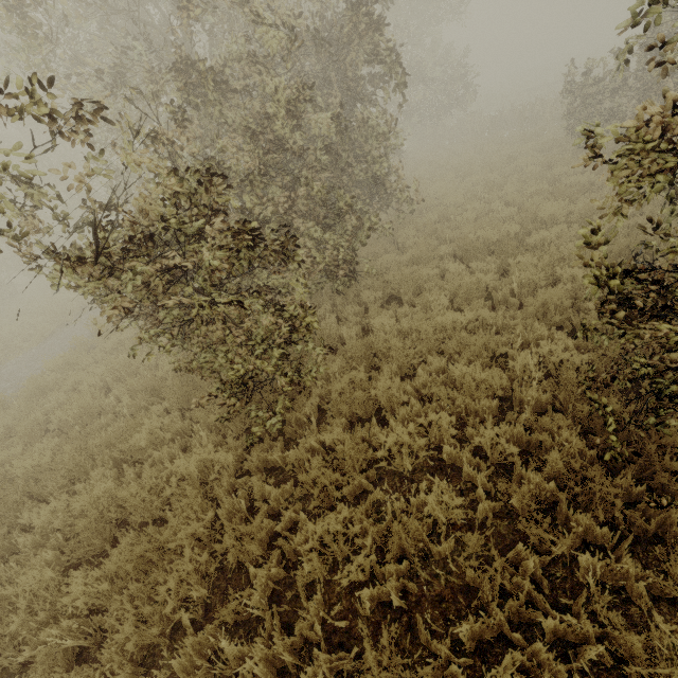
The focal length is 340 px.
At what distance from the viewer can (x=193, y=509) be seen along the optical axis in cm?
412

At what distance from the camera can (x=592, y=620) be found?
2.74m

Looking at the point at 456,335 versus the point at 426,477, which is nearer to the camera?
the point at 426,477

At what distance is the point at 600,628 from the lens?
2492mm

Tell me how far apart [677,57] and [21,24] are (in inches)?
418

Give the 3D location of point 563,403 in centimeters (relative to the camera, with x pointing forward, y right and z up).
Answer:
(418, 276, -79)

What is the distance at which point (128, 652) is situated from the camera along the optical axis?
3.24 m

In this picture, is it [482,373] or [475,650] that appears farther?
[482,373]

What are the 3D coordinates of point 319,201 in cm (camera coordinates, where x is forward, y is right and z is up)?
(675, -39, 273)

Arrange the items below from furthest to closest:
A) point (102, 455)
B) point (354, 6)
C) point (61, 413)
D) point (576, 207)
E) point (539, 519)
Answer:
point (576, 207), point (61, 413), point (354, 6), point (102, 455), point (539, 519)

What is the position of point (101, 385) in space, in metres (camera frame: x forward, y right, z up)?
(7.61, -5.34, -1.03)

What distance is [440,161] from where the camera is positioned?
701 inches

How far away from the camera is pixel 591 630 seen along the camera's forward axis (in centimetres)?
248

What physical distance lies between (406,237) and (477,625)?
908 cm

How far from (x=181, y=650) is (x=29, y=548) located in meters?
3.30

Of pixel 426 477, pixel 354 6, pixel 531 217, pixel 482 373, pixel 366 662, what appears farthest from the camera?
pixel 531 217

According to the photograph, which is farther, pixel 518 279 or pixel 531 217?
pixel 531 217

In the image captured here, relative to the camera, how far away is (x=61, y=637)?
3.49m

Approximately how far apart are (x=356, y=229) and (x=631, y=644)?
7.80m

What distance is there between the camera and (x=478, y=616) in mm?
2938

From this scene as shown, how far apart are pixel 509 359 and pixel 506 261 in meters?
3.43

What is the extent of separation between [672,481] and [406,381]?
2980 millimetres

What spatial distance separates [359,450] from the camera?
444 centimetres
